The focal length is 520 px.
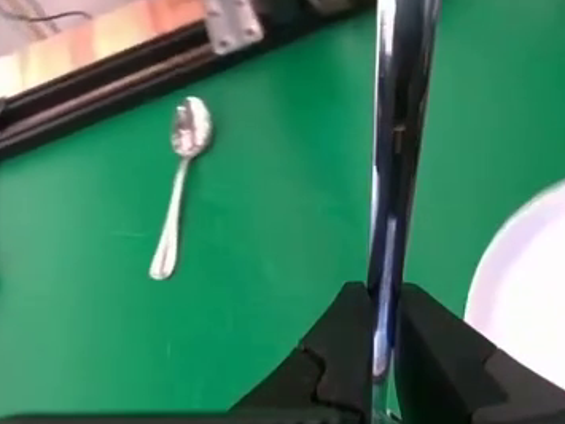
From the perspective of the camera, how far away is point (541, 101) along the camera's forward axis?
41.3 cm

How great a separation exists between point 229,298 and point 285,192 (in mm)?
102

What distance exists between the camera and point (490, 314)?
34.2cm

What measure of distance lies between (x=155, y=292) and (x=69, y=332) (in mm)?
79

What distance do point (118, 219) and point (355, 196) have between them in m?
0.22

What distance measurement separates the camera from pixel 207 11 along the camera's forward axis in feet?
1.69

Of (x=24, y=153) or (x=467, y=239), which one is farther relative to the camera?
(x=24, y=153)

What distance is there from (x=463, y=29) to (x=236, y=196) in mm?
271

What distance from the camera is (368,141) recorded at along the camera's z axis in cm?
44.8

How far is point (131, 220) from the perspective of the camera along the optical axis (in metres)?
0.48

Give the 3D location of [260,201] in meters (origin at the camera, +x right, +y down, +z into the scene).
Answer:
(-0.018, -0.009, 0.450)

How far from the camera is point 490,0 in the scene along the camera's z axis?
49.3 cm

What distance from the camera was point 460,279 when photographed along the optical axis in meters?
0.36

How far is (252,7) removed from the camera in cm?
50.6

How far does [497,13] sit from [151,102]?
14.19 inches

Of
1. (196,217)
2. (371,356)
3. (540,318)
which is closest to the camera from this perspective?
(371,356)

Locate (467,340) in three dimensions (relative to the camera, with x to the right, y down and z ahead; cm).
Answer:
(2.8, 1.9, 7.5)

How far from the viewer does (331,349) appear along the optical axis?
73 mm

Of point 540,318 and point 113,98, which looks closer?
point 540,318

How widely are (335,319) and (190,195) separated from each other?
40.3 cm

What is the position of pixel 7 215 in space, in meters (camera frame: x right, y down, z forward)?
(-0.270, 0.004, 0.535)

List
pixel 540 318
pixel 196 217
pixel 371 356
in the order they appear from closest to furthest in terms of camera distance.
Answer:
pixel 371 356
pixel 540 318
pixel 196 217
